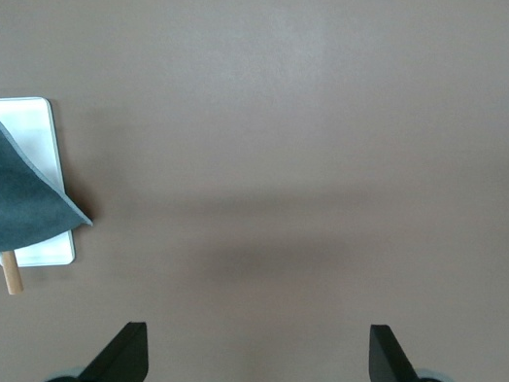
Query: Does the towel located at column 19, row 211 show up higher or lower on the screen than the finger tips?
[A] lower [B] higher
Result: [B]
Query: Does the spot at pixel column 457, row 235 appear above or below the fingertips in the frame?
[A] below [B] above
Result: [B]
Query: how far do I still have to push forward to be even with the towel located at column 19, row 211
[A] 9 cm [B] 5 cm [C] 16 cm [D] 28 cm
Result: [D]
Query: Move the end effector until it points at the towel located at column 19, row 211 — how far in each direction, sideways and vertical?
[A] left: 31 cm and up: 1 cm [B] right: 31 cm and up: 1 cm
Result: [A]
